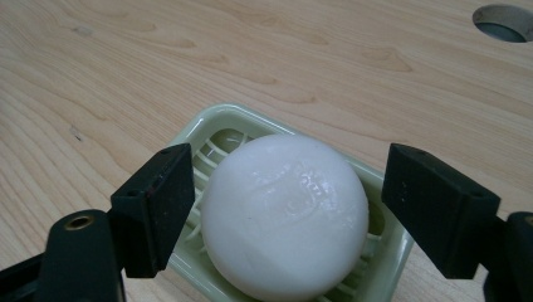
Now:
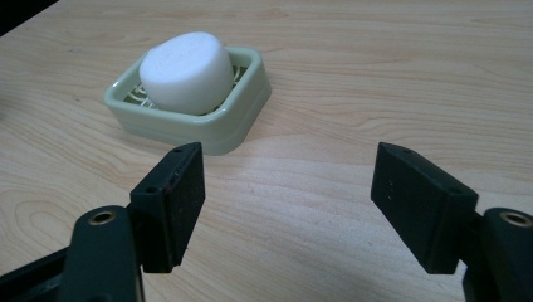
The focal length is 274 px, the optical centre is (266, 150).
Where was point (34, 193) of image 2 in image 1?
out of view
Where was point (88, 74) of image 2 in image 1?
[98, 89]
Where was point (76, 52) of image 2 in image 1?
[83, 35]
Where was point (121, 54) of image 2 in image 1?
[149, 63]
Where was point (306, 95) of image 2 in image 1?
hidden
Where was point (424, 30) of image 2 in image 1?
out of view
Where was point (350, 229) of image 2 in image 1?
out of view
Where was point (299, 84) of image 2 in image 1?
hidden
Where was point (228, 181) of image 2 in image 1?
out of view
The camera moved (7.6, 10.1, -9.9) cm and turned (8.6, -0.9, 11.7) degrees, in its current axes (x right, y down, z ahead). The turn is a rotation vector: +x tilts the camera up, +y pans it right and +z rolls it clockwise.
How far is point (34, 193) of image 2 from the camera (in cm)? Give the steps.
Match in image 1: out of view, so can't triangulate
Depth ~ 21.7 cm
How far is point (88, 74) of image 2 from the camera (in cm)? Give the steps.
Match in image 1: (98, 89)
Lens distortion: small
Corrected for the turn = (98, 89) rotated by (-8.6, 0.9, -11.7) degrees = (101, 165)
Disparity in y = 165 - 74 = 91 px
Pixels from centre = 165 - 150 = 15 px
Depth = (focal length * move down - pixels from centre * move ahead) / disparity = (274 * 10.1 - 15 * (-9.9)) / 91 = (2767.4 - (-148.5)) / 91 = 2915.9 / 91 = 32.0 cm
